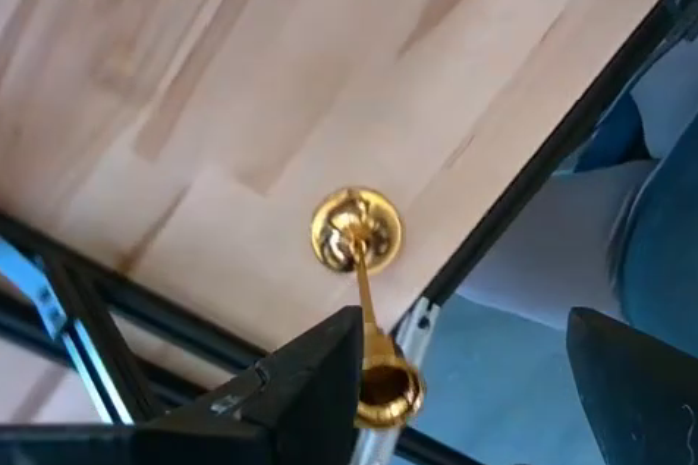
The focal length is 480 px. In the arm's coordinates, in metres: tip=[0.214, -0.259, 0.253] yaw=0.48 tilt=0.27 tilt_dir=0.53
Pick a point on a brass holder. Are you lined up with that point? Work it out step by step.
Brass holder: pixel (357, 232)
Spot straight below the gripper: (343, 165)
Error right in the image ≈ 0.006 m
Error up in the image ≈ -0.047 m
Image right, in the arm's axes = (cos(yaw), sin(yaw)) = (cos(0.48), sin(0.48)) = (0.887, 0.462)
Image up, in the arm's axes = (-sin(yaw), cos(yaw)) = (-0.462, 0.887)
Move = error right × image right + error up × image up = 0.006 × (0.887, 0.462) + (-0.047) × (-0.462, 0.887) = (0.027, -0.039) m
Goal = tip + move = (0.214, -0.259) + (0.027, -0.039) = (0.241, -0.298) m
Length of the move = √(0.027² + (-0.039)²) = 0.047 m
Lined up (within 0.02 m)? 0.047 ≥ 0.02, so no
